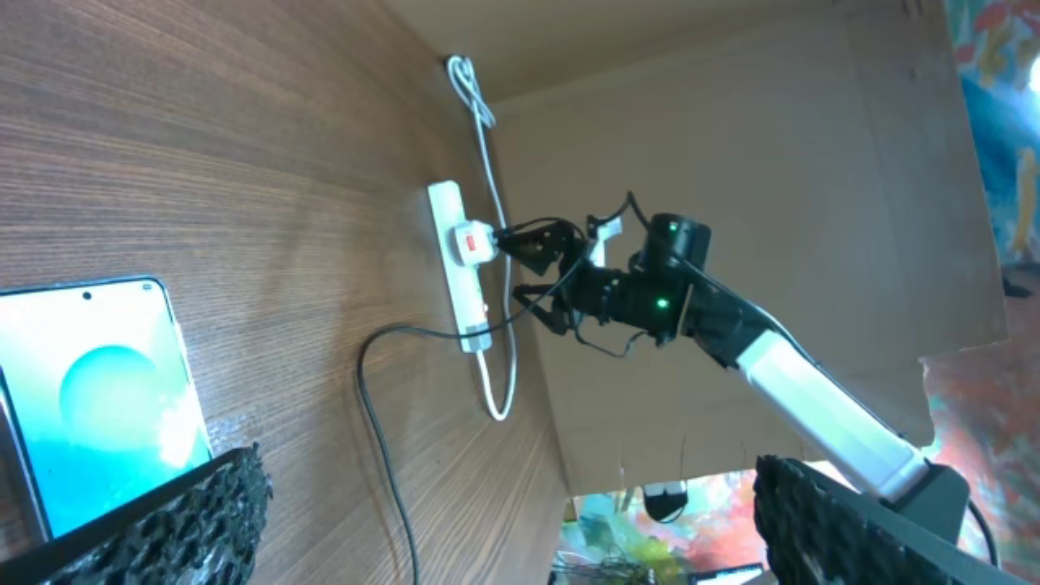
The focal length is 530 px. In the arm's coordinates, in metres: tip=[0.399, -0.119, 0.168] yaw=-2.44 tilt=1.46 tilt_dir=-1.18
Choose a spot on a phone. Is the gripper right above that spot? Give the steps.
Phone: at (103, 411)
Going straight down, the gripper lands: left of the image
Error right in the image ≈ 0.025 m
Error up in the image ≈ 0.067 m
Image right, in the arm's axes = (cos(yaw), sin(yaw)) = (cos(-2.44), sin(-2.44)) = (-0.764, -0.645)
Image up, in the arm's axes = (-sin(yaw), cos(yaw)) = (0.645, -0.764)
Move = error right · image right + error up · image up = 0.025 · (-0.764, -0.645) + 0.067 · (0.645, -0.764) = (0.024, -0.067) m
Target = tip + move = (0.399, -0.119) + (0.024, -0.067) = (0.423, -0.186) m
Distance to move = √(0.024² + (-0.067)²) = 0.071 m
Lined up (within 0.02 m)? 0.071 ≥ 0.02, so no
